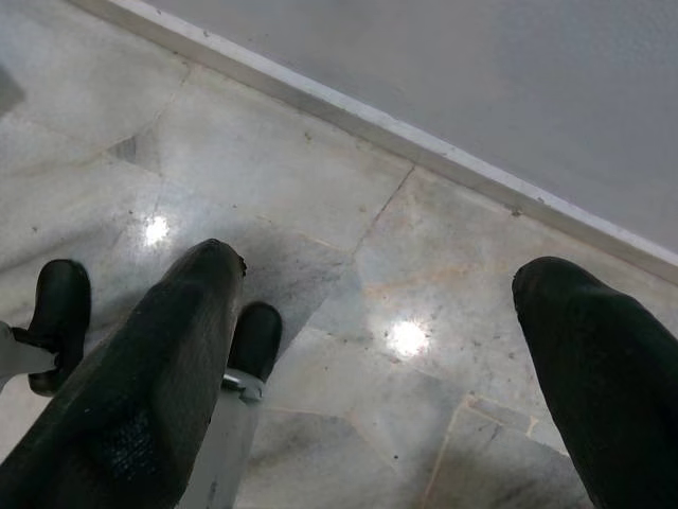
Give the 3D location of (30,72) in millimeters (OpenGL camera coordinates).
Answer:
(-443, 260, -613)

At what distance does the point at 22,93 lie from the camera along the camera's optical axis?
61.5cm

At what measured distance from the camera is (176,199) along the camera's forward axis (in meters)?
0.628

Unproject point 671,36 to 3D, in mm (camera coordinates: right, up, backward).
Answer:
(196, 128, -252)

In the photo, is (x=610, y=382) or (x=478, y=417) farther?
(x=478, y=417)

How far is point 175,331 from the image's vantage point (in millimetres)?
65

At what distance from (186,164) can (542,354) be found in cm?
61.8

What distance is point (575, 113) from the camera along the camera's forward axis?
1.186ft

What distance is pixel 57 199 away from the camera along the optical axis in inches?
24.56

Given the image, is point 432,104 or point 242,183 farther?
point 242,183

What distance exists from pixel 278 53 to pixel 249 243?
0.864ft

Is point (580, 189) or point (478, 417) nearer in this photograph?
point (580, 189)

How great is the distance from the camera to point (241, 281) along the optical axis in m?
0.100

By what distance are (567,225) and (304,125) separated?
402 millimetres

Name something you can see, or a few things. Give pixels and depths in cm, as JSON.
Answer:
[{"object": "baseboard", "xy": [425, 138], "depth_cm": 55.0}]

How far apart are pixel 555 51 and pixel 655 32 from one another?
2.40 inches

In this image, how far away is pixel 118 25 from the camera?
606 millimetres

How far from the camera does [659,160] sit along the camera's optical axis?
37.1cm
